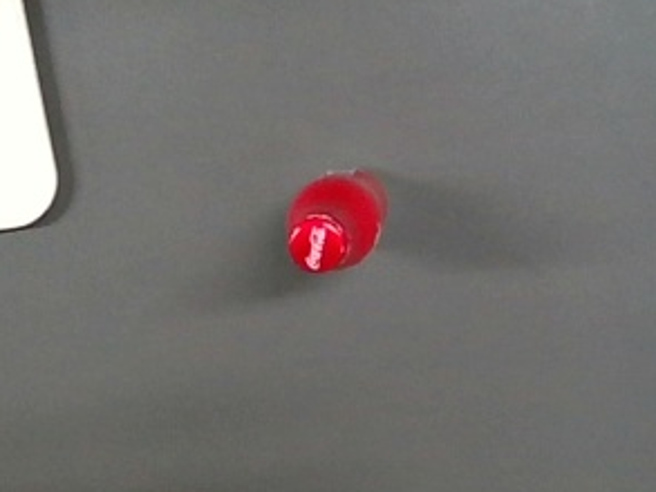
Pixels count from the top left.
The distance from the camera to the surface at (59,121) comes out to 58.8 cm.
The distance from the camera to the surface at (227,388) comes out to 60.9 cm.
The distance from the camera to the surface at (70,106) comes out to 58.6 cm.
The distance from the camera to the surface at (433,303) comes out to 58.7 cm.
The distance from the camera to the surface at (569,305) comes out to 57.9 cm.
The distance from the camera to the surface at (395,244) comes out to 58.3 cm.
